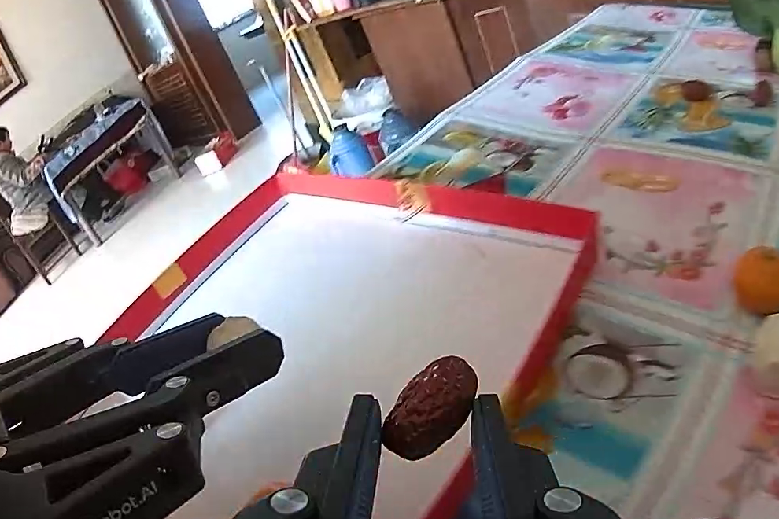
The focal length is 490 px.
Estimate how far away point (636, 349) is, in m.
0.199
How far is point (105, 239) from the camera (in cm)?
290.9
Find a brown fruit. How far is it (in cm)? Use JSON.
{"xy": [437, 402], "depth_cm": 11.5}
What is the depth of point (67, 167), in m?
2.662
